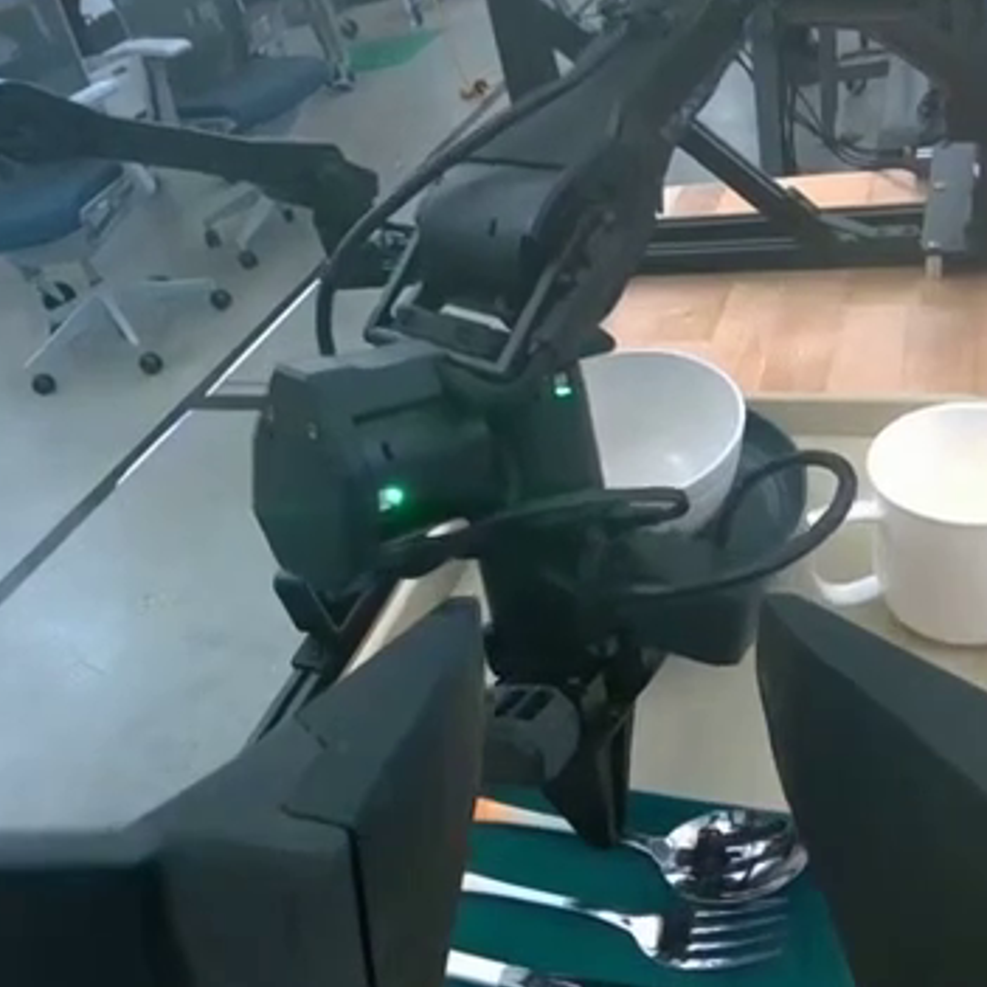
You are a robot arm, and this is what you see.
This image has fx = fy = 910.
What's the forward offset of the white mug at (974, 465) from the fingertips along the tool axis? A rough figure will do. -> 31 centimetres
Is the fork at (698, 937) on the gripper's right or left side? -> right
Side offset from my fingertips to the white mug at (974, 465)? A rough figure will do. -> 19 centimetres to the right
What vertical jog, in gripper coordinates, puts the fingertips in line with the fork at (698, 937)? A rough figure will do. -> 23 centimetres down
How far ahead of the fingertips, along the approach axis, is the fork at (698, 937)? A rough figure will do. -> 17 centimetres
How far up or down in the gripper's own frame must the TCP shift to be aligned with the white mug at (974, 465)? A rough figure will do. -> 8 centimetres down
